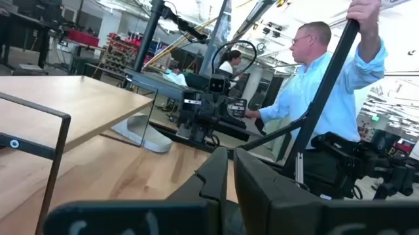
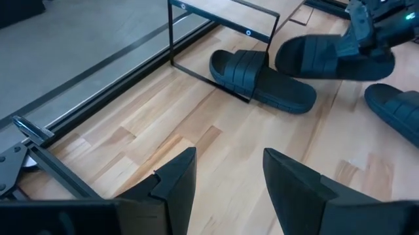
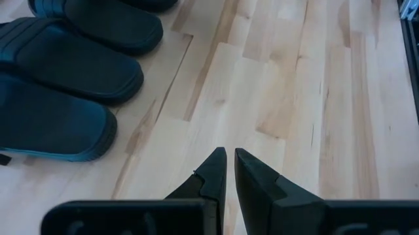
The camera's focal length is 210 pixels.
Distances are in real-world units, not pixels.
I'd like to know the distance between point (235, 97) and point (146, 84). 133mm
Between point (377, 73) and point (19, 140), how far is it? 525mm
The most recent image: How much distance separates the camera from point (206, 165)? 82mm
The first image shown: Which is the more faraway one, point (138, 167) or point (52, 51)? Point (52, 51)
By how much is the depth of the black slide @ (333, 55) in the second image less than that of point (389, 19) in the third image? 66mm
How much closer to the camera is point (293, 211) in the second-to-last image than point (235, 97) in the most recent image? 239mm
